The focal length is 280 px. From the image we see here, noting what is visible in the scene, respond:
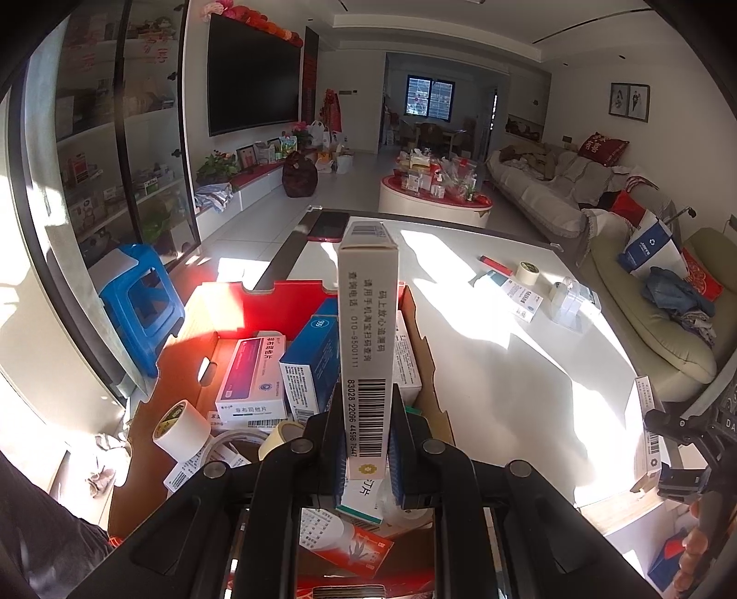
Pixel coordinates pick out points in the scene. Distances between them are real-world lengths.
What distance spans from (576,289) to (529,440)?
292 millimetres

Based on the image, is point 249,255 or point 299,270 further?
point 249,255

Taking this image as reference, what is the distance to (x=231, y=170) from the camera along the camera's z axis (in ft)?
5.821

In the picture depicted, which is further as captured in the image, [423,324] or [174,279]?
[174,279]

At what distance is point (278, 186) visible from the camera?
2564 mm

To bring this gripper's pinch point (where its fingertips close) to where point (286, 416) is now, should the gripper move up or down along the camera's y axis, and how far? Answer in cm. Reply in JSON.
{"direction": "down", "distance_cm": 5.0}

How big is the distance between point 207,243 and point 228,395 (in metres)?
1.803

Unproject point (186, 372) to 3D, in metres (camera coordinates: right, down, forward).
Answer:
(-0.191, 0.059, 0.257)

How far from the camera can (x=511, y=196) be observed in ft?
8.439

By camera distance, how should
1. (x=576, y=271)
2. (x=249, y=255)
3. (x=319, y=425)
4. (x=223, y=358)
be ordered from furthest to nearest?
(x=249, y=255), (x=576, y=271), (x=223, y=358), (x=319, y=425)

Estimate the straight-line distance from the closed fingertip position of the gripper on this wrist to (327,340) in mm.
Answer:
113

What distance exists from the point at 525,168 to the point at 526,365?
11.545 feet

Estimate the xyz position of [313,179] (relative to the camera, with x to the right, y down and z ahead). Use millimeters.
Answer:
(-492, -1342, 2497)

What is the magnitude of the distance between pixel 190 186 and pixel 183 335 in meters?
1.556

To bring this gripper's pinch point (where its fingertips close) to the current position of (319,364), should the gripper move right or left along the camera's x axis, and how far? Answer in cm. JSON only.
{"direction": "left", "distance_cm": 3.5}

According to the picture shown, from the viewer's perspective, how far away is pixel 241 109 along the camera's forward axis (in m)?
1.770

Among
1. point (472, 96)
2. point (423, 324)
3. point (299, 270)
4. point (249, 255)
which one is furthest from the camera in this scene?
point (472, 96)

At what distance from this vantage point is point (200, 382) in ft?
0.958

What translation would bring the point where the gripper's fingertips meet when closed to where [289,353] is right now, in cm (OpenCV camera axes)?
(-5.7, -0.7, 8.2)

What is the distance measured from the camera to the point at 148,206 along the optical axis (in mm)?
1070

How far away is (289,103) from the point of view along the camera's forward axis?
8.522ft

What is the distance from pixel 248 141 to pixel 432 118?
14.230ft

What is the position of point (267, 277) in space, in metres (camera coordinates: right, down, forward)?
(-0.168, -0.069, 0.472)

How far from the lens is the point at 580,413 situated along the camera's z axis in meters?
0.288

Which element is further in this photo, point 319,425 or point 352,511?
point 352,511

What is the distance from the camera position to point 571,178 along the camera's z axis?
6.964 ft
